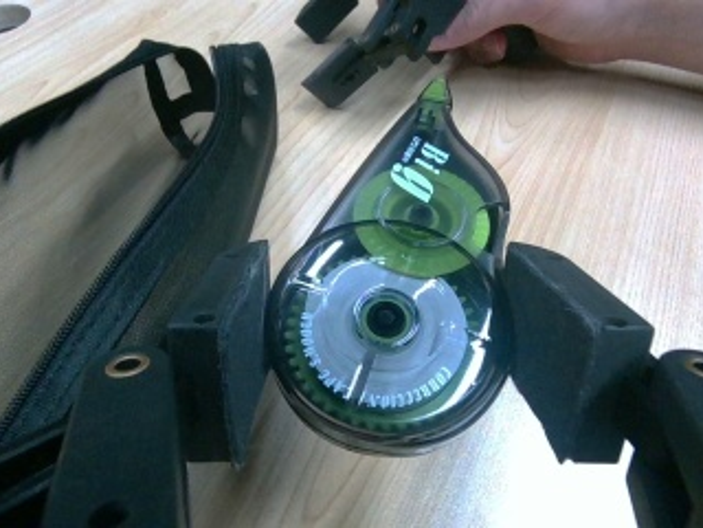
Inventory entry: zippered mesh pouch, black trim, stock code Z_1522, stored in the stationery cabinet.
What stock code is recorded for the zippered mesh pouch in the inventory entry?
The recorded stock code is Z_1522.

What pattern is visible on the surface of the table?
Light wood grain

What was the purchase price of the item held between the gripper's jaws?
The purchase price cannot be determined from the photo.

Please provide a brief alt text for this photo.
A black gripper holds a correction tape dispenser above a wooden table beside a zippered mesh pouch.

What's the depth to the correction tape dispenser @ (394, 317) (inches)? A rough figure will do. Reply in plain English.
The scene depth at the correction tape dispenser @ (394, 317) is 4 in.

